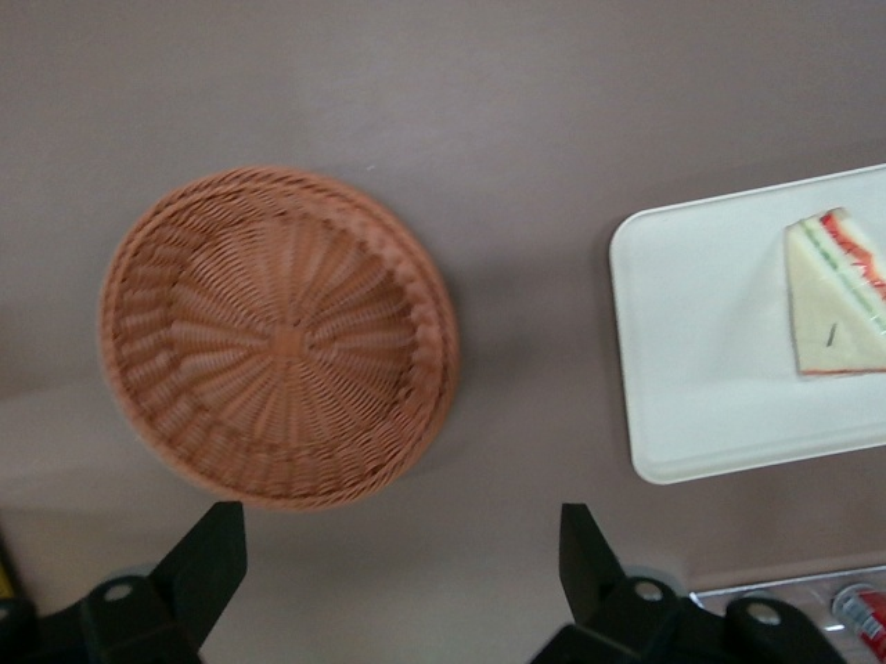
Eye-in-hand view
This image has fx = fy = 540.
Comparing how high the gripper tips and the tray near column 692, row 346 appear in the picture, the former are lower.
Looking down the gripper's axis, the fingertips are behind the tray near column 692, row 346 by 33cm.
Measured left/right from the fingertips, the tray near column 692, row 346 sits 24cm right.
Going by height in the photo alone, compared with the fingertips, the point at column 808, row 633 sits lower.
